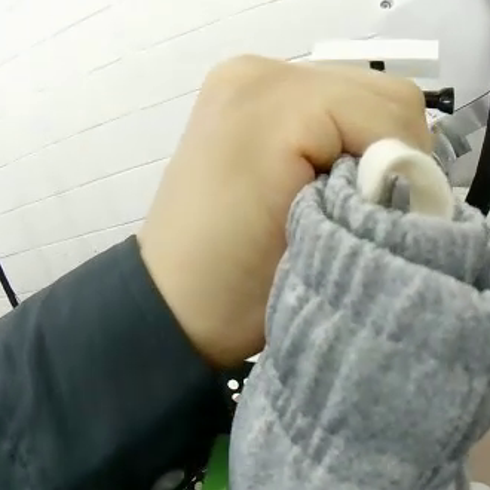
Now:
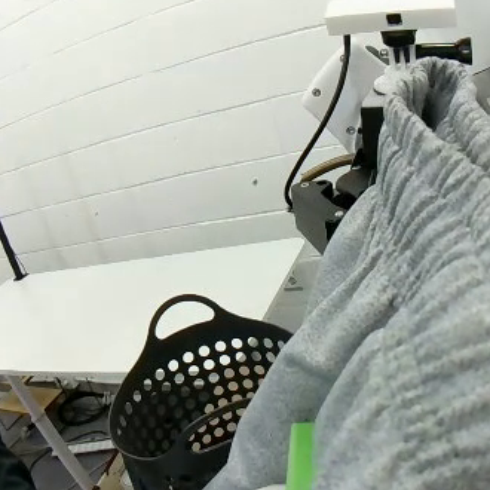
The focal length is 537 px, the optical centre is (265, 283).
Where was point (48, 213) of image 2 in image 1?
[46, 252]
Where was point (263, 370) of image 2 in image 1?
hidden
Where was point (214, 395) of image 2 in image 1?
hidden
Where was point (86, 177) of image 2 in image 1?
[83, 215]
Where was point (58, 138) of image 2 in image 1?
[53, 178]
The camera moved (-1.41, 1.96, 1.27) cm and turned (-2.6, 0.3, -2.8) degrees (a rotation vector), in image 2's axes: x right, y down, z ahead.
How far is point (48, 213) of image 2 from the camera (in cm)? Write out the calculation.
Same point in image 1: (46, 252)
Lens distortion: too large to triangulate
Estimated depth ≈ 201.4 cm
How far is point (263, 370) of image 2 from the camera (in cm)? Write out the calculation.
Same point in image 1: hidden, so can't triangulate
Estimated depth ≈ 69.9 cm
